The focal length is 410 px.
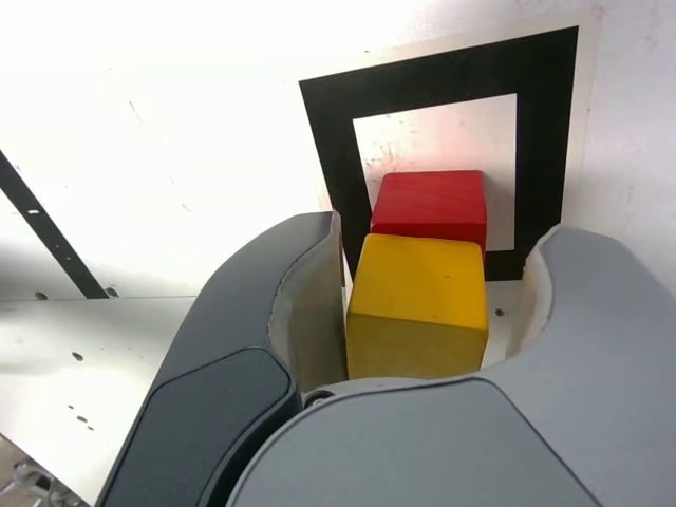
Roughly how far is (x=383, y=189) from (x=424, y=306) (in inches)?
2.43

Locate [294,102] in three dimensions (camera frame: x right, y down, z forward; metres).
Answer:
(-0.016, -0.061, 0.167)

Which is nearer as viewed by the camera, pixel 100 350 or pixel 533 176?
pixel 533 176

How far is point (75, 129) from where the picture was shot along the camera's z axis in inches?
7.74

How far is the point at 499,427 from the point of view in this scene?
5.5 cm

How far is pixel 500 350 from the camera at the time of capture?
22.8cm

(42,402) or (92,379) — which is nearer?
(92,379)

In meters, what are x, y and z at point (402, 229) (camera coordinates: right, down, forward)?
(0.024, -0.009, 0.144)

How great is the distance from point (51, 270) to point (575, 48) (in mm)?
308

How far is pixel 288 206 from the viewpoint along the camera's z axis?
0.20 m

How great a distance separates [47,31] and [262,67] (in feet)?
0.31

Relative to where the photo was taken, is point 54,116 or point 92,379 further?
point 92,379

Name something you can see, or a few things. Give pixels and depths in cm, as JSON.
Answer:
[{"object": "yellow cube", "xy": [417, 307], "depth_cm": 11.9}, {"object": "straight black strip", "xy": [41, 227], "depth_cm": 24.5}, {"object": "red cube", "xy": [430, 206], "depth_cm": 14.9}]

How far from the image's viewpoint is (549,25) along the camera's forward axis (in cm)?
13.3

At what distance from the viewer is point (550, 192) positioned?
6.55 inches

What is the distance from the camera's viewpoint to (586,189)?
16.3 centimetres

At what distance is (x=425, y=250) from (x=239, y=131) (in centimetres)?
9.8

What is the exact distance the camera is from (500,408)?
0.188ft
